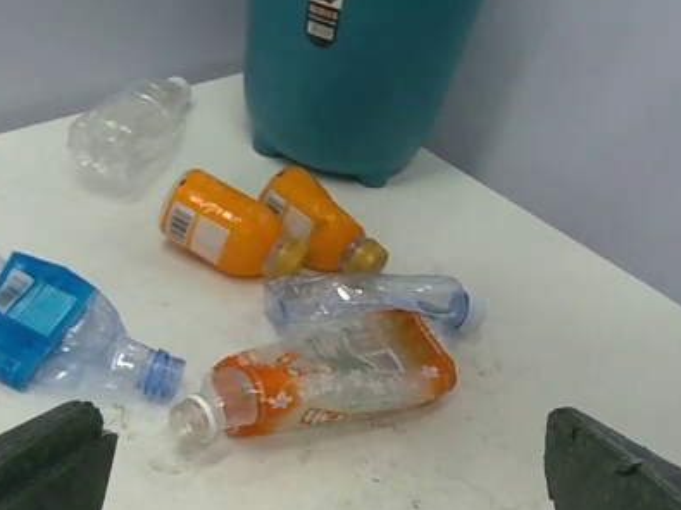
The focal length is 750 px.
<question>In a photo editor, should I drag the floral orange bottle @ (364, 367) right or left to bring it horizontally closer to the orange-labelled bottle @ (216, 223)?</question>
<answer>left</answer>
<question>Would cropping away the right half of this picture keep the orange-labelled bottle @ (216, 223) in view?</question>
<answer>yes</answer>
